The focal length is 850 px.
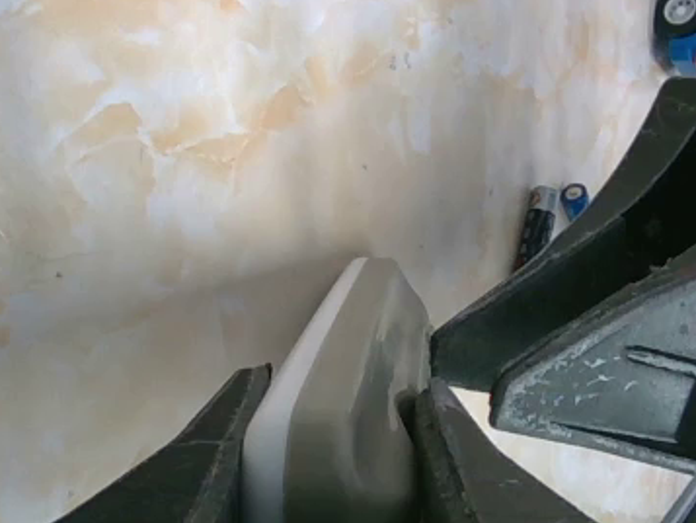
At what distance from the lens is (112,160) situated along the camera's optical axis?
0.16 meters

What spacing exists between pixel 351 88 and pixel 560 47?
14.2 cm

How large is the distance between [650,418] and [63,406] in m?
0.14

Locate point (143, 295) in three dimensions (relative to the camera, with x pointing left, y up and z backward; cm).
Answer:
(4.1, -0.7, -16.7)

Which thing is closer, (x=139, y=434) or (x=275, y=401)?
(x=275, y=401)

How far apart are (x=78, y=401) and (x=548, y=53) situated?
0.764 feet

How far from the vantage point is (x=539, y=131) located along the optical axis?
1.052 ft

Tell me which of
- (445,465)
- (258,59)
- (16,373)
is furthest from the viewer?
(258,59)

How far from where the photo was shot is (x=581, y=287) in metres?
0.22

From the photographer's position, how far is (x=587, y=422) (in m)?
0.19

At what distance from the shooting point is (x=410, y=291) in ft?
0.65

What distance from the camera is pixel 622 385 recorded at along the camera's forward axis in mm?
196

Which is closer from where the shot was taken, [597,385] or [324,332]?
[324,332]

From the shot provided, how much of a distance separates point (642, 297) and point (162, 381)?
10.8 centimetres

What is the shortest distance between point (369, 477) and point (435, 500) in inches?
0.47

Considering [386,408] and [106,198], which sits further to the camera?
[106,198]

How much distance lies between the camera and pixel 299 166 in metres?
0.20

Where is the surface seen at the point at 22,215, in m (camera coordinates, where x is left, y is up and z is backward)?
(0.056, 0.008, -0.144)

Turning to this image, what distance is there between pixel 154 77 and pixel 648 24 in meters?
0.32

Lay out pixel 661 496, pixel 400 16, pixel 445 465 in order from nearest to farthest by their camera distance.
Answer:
pixel 445 465, pixel 400 16, pixel 661 496

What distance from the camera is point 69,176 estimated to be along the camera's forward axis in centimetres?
15.2

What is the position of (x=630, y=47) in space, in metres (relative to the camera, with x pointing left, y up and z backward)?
(-0.132, 0.100, -0.398)

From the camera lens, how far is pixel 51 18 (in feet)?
0.48
